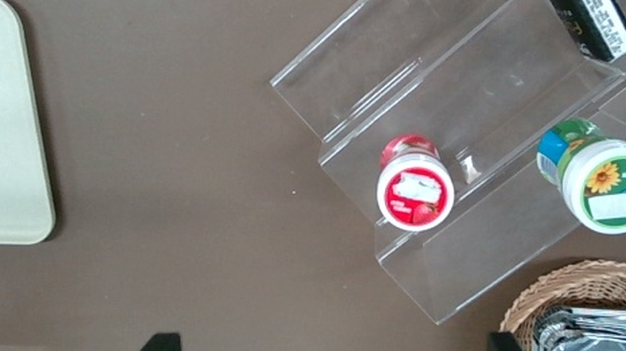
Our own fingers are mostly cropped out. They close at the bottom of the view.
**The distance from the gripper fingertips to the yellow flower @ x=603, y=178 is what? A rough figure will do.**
Looks like 0.21 meters.

